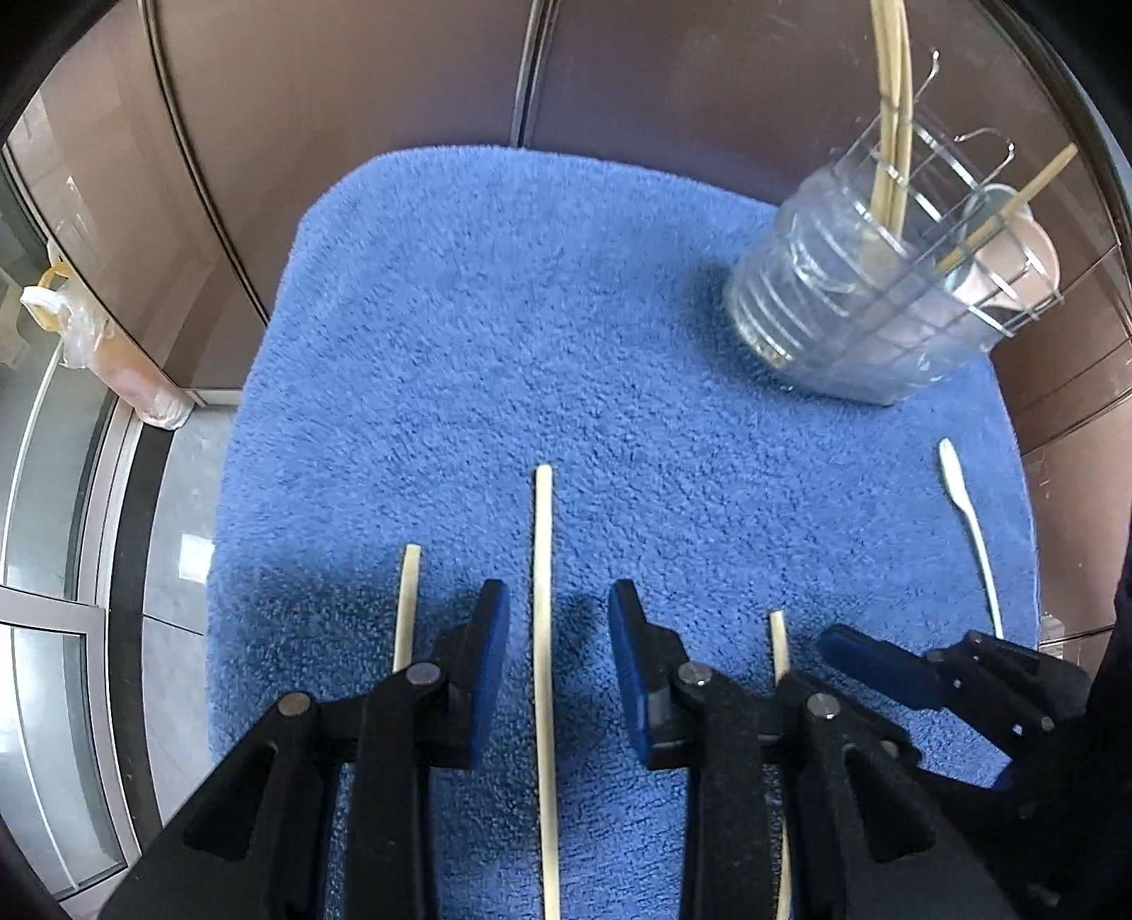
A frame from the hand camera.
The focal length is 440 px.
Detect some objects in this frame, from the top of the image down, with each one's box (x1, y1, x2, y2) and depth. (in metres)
blue towel: [208, 148, 1037, 920], 0.166 m
clear plastic container: [724, 167, 1005, 405], 0.134 m
wooden chopstick: [532, 464, 560, 920], 0.144 m
wooden chopstick: [393, 544, 421, 673], 0.131 m

